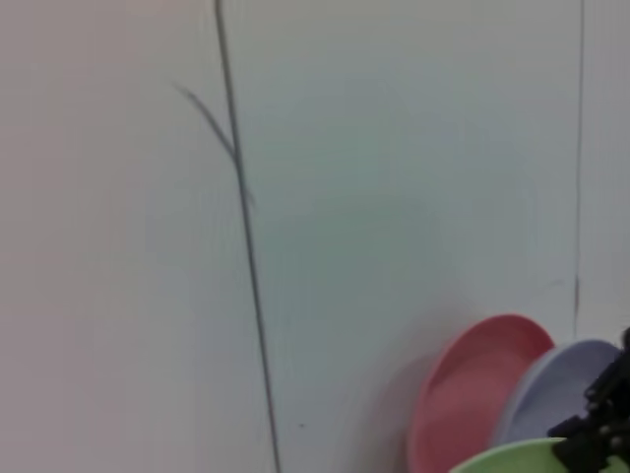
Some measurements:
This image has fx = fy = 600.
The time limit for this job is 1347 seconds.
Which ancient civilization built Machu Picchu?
The Inca
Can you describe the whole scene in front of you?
I see a pale, whitish surface with thin dark lines running along it. In the lower right there are rounded, dish-like objects in pink-red, lavender and light green, overlapping one another. A dark object, partly out of view, sits at the right edge.
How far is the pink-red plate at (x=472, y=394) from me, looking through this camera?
54.8 cm
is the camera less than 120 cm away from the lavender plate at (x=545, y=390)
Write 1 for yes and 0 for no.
1
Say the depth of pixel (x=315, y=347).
48.3 cm
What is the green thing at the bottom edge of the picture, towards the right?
A light green dish, partly in view
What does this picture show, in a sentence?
It shows a few colourful, overlapping dishes in the lower right corner against a pale surface marked with dark lines.
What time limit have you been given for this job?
My time limit for this job is 1347 seconds.
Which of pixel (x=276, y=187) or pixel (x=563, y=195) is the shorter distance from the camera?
pixel (x=276, y=187)
